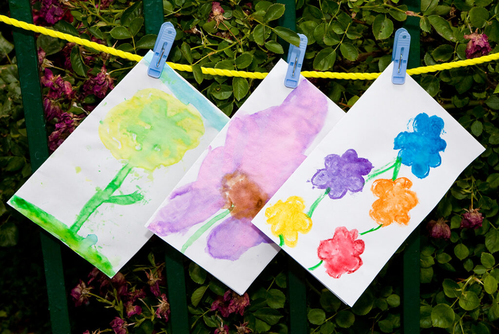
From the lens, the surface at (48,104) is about 855 millimeters away.
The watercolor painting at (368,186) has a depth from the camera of 819 millimeters.
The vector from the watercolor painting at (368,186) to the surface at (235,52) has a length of 255 millimeters.
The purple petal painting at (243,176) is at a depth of 818 millimeters.
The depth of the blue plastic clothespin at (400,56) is 820 millimeters.
